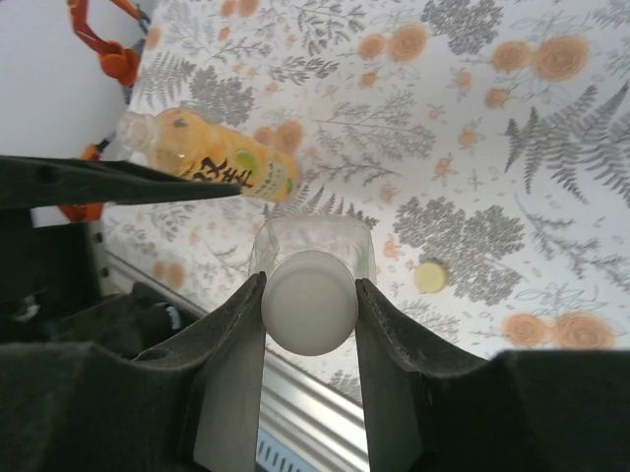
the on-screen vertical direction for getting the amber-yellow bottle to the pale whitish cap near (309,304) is down
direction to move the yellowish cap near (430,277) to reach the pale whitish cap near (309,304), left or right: left
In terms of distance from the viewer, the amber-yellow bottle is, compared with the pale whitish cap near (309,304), farther.
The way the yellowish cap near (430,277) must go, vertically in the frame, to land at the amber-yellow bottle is up.
